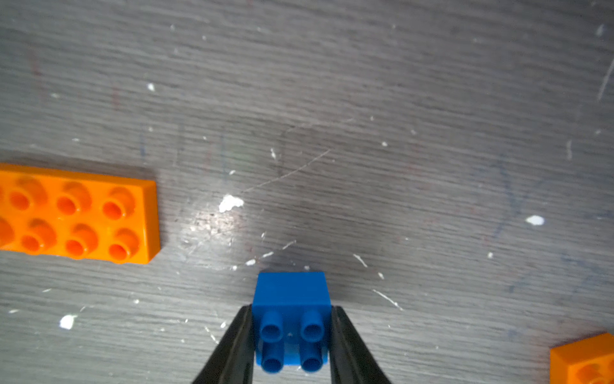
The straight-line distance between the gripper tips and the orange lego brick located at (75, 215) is 9.5 cm.
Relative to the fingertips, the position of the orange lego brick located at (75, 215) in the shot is higher.
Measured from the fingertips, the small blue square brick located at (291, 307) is 1.4 cm away.
